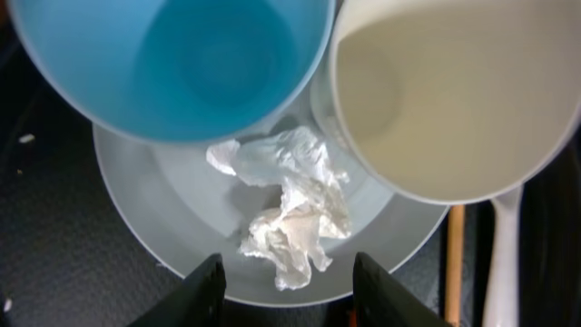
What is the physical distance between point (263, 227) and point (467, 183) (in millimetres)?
106

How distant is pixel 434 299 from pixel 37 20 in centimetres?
22.8

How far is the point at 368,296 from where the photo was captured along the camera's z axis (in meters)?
0.078

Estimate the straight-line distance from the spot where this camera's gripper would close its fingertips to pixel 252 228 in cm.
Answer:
7.2

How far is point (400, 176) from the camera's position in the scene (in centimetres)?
9.4

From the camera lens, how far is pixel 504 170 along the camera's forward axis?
88 millimetres

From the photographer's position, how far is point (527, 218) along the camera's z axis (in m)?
0.184

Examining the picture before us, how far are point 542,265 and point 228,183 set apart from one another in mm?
208

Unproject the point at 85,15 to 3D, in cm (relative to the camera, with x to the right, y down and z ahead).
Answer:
(-6.5, -4.7, 9.2)

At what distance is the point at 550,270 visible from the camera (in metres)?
0.189

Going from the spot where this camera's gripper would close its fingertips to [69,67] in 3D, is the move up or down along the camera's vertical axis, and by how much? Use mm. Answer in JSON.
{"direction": "up", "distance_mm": 60}

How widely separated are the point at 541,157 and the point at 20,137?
225 mm

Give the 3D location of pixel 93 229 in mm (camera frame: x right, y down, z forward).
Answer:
(-111, 36, 163)

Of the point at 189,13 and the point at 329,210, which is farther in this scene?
the point at 329,210

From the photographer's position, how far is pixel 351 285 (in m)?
0.168

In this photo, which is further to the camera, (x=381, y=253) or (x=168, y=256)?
(x=381, y=253)

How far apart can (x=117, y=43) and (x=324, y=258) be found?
5.57 inches

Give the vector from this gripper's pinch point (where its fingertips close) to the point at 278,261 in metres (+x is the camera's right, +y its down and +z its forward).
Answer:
(-0.006, 0.021, 0.072)

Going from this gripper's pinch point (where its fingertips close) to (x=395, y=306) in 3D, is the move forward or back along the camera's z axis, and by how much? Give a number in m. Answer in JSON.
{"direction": "back", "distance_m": 0.034}

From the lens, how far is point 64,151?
157 millimetres

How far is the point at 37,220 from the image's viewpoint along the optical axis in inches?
6.29

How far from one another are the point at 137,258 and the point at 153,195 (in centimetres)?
4.2

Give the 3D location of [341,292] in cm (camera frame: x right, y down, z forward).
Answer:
(2.8, 7.2, 16.5)

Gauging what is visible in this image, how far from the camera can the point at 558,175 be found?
0.176 meters
